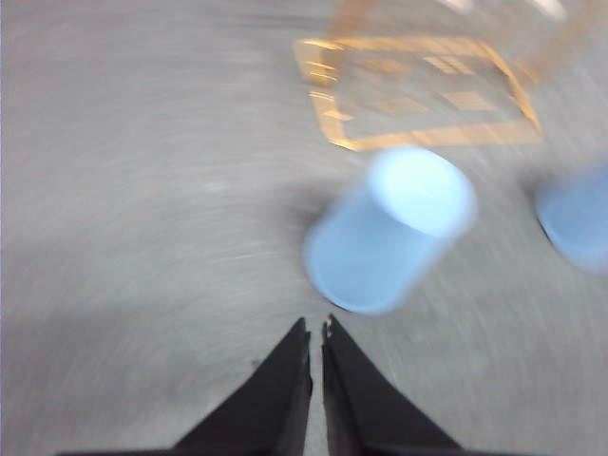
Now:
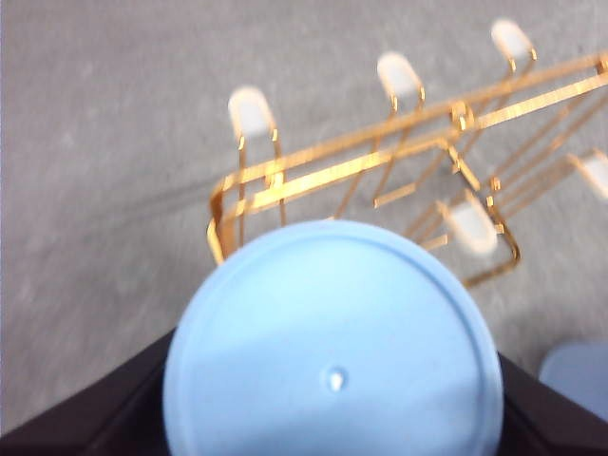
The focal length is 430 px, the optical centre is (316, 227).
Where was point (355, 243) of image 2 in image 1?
moved
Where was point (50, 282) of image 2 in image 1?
[162, 48]
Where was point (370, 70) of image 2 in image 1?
out of view
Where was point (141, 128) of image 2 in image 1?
out of view
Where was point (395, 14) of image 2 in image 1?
out of view
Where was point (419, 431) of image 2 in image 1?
moved
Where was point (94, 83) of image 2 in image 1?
out of view
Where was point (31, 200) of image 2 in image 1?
out of view
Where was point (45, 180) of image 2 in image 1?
out of view
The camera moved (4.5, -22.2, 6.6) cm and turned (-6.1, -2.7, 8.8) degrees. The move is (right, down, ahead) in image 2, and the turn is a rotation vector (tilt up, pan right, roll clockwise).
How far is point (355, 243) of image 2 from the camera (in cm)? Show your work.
In image 1: it moved, so can't triangulate
Depth ≈ 8.2 cm
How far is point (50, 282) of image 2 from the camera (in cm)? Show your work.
In image 1: (162, 48)
Lens distortion: small
With the camera's turn undone = (162, 48) rotated by (6.1, 2.7, -8.8) degrees = (148, 21)
Parallax in y = 21 - 282 = -261 px
Pixels from centre = 21 - 227 = -206 px
Depth = (focal length * move down - pixels from centre * move ahead) / parallax = (430 * (-22.2) - (-206) * 6.6) / (-261) = (-9546 - (-1359.6)) / (-261) = -8186.4 / (-261) = 31.4 cm
